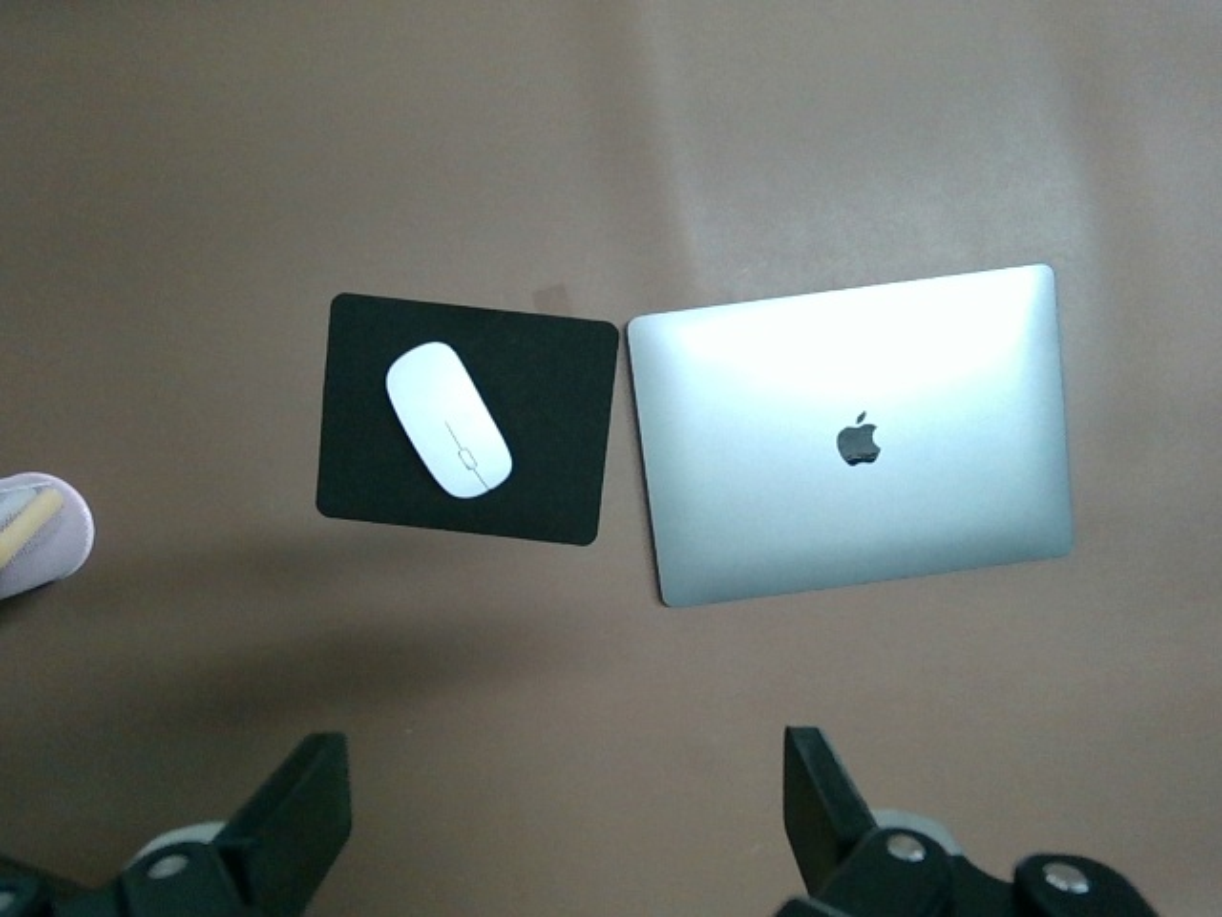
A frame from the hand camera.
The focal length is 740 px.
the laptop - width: 20.8 cm
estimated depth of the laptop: 52.5 cm
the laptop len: 30.1 cm
